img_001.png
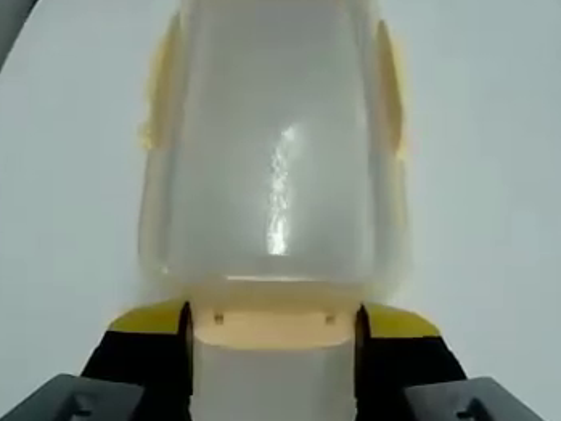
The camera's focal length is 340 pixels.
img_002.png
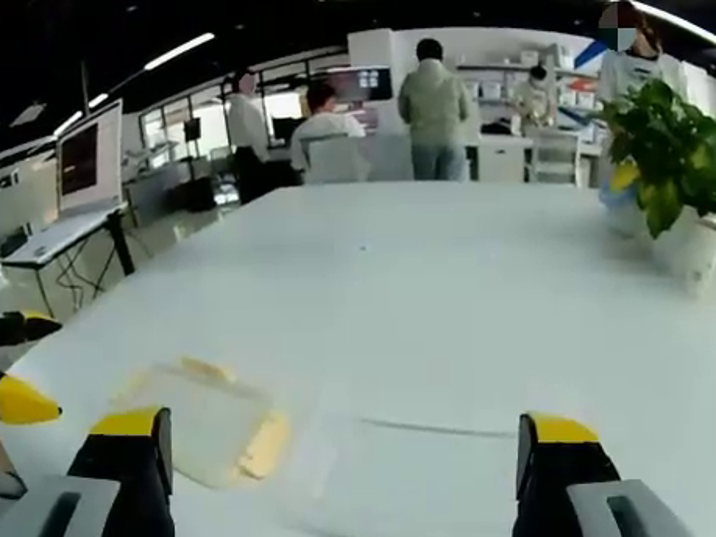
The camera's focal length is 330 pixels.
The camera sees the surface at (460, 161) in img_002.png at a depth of 252.1 cm.
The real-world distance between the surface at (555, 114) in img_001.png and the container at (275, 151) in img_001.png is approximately 19.4 cm.
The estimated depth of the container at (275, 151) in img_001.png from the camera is 14.2 cm.
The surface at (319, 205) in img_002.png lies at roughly 94.7 cm from the camera.
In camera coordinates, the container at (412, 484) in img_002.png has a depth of 19.5 cm.
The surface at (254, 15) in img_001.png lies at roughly 15.9 cm from the camera.
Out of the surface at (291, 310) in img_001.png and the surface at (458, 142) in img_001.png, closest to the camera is the surface at (291, 310) in img_001.png.
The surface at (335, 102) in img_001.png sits 14.9 cm from the camera.
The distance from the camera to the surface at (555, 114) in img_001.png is 16.8 cm.
